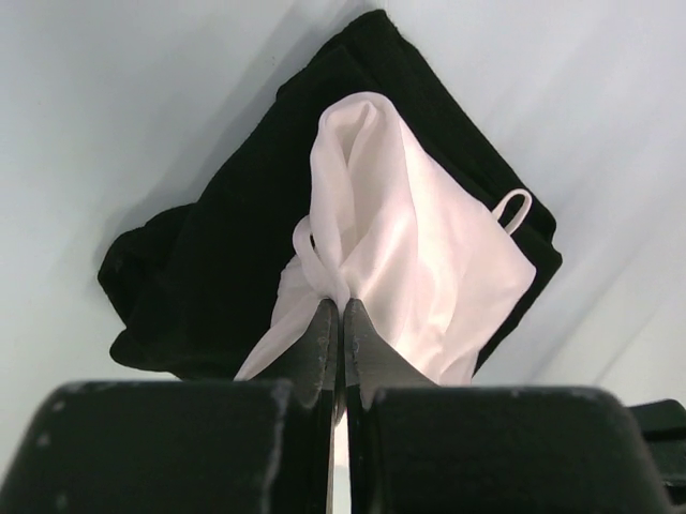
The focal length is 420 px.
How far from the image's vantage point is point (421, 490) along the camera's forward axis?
0.029 metres

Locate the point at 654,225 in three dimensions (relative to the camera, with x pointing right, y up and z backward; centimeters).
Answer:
(25.4, 2.6, -33.7)

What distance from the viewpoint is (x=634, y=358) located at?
1.322ft

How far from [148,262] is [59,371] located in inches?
2.70

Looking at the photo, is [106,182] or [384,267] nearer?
[384,267]

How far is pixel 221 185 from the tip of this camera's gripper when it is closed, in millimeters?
67

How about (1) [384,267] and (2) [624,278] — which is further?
(2) [624,278]

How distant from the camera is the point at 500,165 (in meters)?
0.240

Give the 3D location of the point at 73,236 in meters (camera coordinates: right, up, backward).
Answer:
(-0.109, 0.008, -0.168)

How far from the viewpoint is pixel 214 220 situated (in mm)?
165

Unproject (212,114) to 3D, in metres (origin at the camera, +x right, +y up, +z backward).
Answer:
(-0.054, 0.059, -0.173)

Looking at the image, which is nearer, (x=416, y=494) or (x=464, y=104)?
(x=416, y=494)

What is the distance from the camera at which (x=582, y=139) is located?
26.8cm

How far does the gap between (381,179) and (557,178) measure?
0.601ft

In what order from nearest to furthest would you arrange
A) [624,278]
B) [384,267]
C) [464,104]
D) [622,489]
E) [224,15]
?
[622,489], [384,267], [224,15], [464,104], [624,278]

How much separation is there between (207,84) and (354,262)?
9.9 cm

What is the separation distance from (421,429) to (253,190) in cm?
14.7

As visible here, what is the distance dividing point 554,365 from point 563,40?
245 millimetres

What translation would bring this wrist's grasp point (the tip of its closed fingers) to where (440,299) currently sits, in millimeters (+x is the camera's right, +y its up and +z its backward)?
(42, 0, -25)

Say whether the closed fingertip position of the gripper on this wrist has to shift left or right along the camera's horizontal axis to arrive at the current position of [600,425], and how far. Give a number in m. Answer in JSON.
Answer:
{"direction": "right", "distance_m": 0.021}

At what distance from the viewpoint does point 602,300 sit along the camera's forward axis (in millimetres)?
344

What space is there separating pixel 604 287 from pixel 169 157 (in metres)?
0.335

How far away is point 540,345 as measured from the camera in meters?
0.326

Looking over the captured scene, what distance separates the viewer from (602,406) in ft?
0.106

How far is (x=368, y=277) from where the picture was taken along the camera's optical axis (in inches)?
5.29

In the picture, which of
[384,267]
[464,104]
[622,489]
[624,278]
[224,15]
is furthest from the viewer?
[624,278]

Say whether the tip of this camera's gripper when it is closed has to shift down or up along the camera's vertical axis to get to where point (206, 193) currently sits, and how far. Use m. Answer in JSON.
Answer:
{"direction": "up", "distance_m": 0.043}
